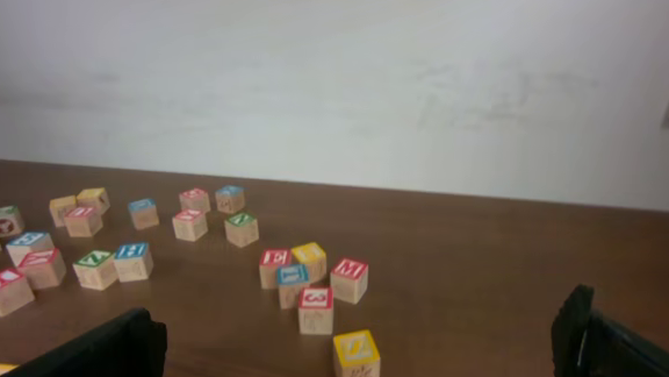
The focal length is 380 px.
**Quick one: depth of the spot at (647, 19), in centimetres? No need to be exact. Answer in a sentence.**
Measured from the camera, the spot at (647, 19) is 48 cm away.

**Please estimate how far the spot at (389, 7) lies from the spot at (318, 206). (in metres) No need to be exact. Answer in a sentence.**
As the crow flies, the spot at (389, 7) to the spot at (318, 206) is 0.31 m.

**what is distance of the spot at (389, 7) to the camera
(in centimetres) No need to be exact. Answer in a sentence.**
From the viewpoint of this photo, the spot at (389, 7) is 53 cm away.

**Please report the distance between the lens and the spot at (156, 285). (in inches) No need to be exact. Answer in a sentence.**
Along the camera's viewing axis, the spot at (156, 285) is 16 in out.

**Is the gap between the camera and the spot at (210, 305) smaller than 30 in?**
yes

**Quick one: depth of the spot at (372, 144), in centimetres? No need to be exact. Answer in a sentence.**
The spot at (372, 144) lies at roughly 62 cm from the camera.

